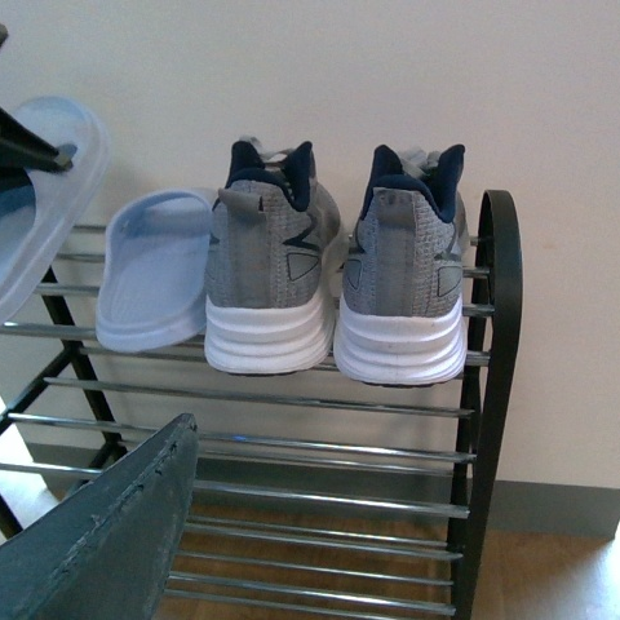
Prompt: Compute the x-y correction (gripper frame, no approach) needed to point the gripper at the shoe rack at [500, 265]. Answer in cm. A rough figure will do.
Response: 7cm right; 6cm down

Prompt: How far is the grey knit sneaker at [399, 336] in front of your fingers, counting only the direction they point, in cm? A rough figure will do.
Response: around 18cm

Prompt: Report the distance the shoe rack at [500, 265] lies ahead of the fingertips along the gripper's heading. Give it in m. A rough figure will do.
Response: around 0.20m

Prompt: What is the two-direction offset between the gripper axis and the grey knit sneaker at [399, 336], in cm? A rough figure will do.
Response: 1cm right; 9cm down

